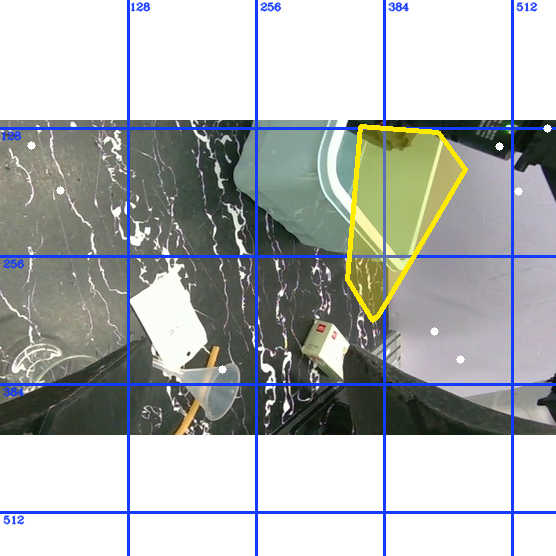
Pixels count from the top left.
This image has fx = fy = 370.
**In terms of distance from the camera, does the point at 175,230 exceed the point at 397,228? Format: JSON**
{"result": false}

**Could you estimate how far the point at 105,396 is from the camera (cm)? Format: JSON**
{"result_cm": 9.7}

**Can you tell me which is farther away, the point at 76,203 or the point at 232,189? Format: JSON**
{"result": "point at 232,189"}

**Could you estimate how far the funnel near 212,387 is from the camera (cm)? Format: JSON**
{"result_cm": 38.3}

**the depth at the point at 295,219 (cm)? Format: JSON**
{"result_cm": 43.2}

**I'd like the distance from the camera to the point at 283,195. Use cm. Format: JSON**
{"result_cm": 38.0}

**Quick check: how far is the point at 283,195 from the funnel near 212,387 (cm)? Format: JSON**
{"result_cm": 21.2}

